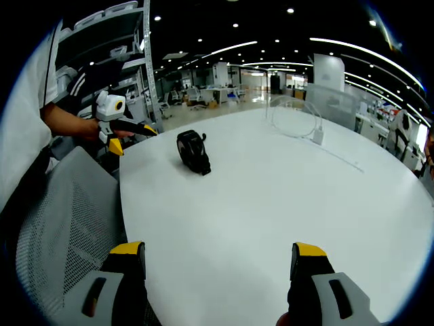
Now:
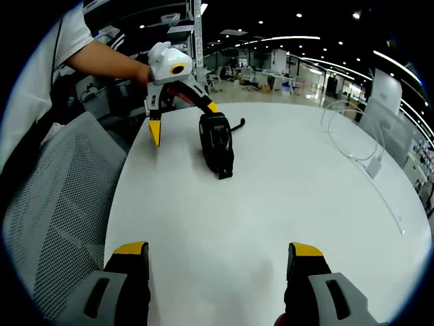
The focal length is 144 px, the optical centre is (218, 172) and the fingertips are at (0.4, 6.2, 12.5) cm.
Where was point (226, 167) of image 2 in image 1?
[204, 166]
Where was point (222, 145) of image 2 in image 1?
[199, 151]
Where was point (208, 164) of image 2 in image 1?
[191, 167]
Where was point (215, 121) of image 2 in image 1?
[189, 136]
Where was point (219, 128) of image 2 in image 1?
[195, 139]
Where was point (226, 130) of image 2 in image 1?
[199, 140]
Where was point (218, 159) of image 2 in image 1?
[198, 162]
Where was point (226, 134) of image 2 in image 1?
[200, 142]
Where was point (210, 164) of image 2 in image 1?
[192, 167]
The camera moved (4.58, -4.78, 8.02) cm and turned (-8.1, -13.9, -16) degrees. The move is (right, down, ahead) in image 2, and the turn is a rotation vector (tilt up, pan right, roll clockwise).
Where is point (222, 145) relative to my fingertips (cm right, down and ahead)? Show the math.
Match in image 1: (199, 151)
Lens distortion: small
With the camera's turn undone = (199, 151) rotated by (8.1, 13.9, 16) degrees = (243, 130)
Shift in x = 243 - 222 = 21 px
Pixels from centre = 243 - 218 = 25 px
Depth = (focal length * move right - pixels from centre * move ahead) / shift = (144 * 4.58 - 25 * 8.02) / 21 = (659.52 - 200.5) / 21 = 459.02 / 21 = 21.9 cm
Right of the camera = (x - centre x) * depth / focal length = (222 - 218) * 21.9 / 144 = 0.6 cm
Down from the camera = (y - centre y) * depth / focal length = (145 - 172) * 21.9 / 144 = -4.1 cm
Offset = (right, down, depth) - fingertips = (0.6, -4.1, 21.9) - (0.4, 6.2, 12.5) = (0.2, -10.3, 9.4) cm
Would closing now pinch that exact spot? no
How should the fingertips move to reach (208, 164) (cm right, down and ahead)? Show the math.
Match in image 1: (191, 167)
Lens distortion: small
With the camera's turn undone = (191, 167) rotated by (8.1, 13.9, 16) degrees = (231, 144)
Shift in x = 231 - 208 = 23 px
Pixels from centre = 231 - 218 = 13 px
Depth = (focal length * move right - pixels from centre * move ahead) / shift = (144 * 4.58 - 13 * 8.02) / 23 = (659.52 - 104.26) / 23 = 555.26 / 23 = 24.1 cm
Right of the camera: about -1.7 cm
Down from the camera: about -1.5 cm
Offset = (right, down, depth) - fingertips = (-1.7, -1.5, 24.1) - (0.4, 6.2, 12.5) = (-2.1, -7.7, 11.6) cm
Would closing now pinch that exact spot? no
